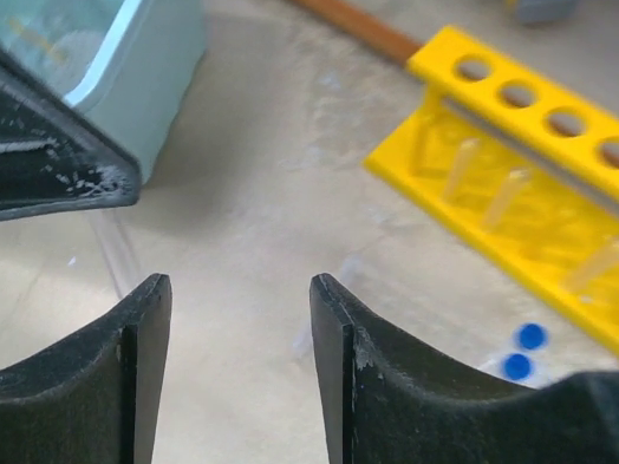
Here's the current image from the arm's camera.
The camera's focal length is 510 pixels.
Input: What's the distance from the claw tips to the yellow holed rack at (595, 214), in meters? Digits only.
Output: 0.308
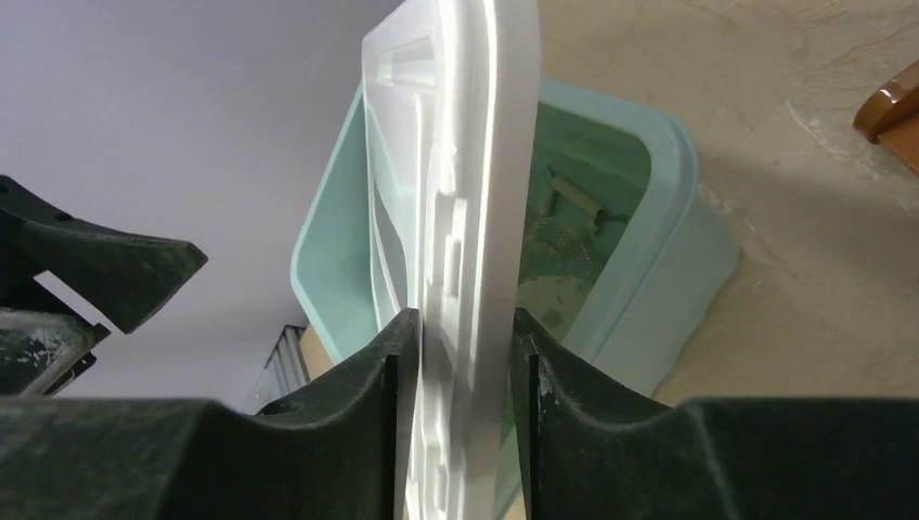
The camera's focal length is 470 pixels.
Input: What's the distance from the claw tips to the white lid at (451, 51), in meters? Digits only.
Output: 0.079
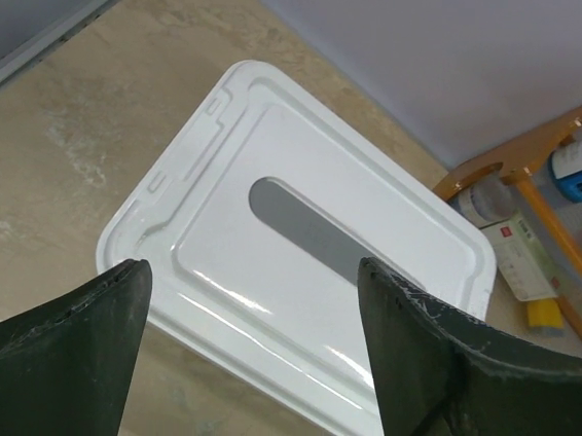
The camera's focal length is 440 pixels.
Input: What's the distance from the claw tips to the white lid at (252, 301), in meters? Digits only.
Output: 0.126
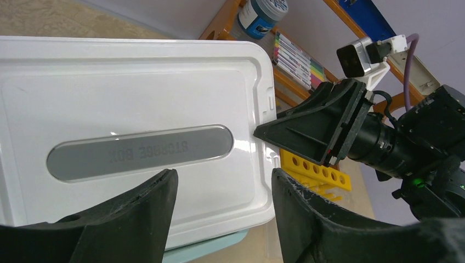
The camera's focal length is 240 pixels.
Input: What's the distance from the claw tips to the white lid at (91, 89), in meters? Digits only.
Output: 0.150
